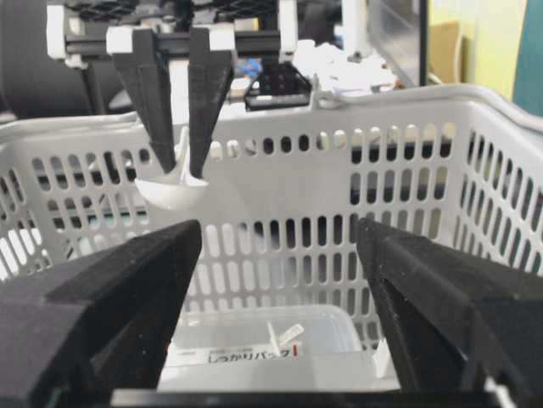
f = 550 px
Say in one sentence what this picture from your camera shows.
It shows a gripper with dark fingers holding a white spoon-like utensil over a light grey slotted basket that has a clear-lidded container in it.

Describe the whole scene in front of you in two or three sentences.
A light grey plastic basket with slotted sides fills most of the view, and a clear-lidded container with a label in Japanese sits inside it. Above the basket, another gripper with dark fingers holds a white, spoon-like utensil, while dark gripper fingers frame the bottom of the picture. Behind the basket is a cluttered room with a pile of pale material and a yellow-green surface at the right.

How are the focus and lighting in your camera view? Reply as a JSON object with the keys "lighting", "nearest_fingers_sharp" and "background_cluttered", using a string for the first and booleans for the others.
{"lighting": "bright", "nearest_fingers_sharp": false, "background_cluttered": true}

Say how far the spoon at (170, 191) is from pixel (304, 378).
6 in.

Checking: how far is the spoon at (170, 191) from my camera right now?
12 in.

